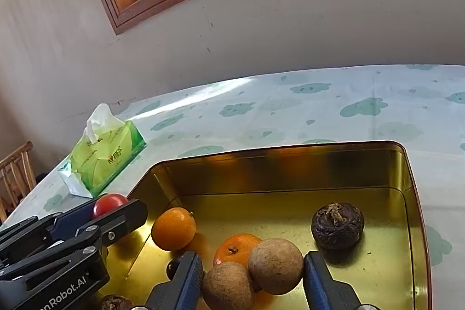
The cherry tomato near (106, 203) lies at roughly 6.9 inches from the camera.
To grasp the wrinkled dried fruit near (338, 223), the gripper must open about 1.5 inches.
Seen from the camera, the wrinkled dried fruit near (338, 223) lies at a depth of 7.2 inches.
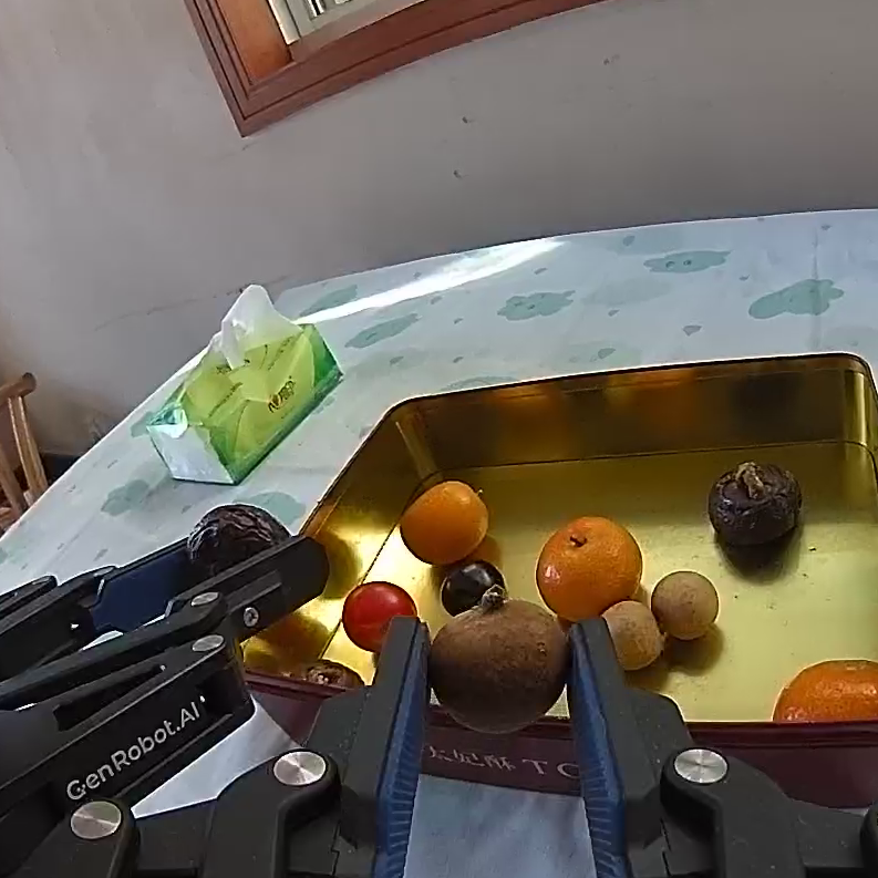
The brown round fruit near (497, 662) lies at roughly 4.3 inches from the camera.
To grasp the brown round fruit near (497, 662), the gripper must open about 1.0 inches.
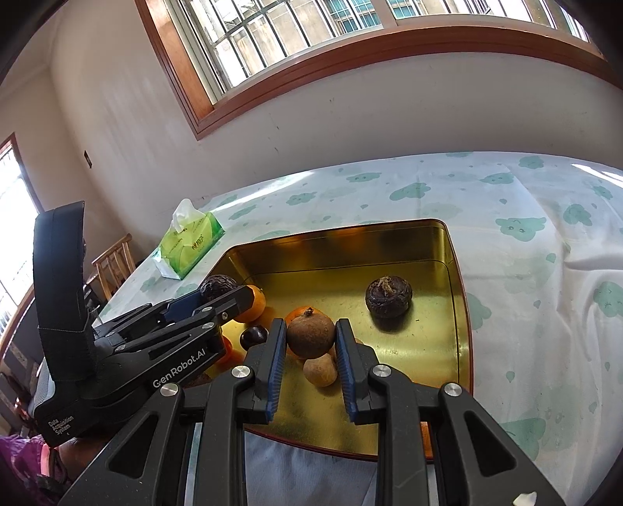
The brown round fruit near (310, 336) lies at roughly 4.3 inches from the camera.
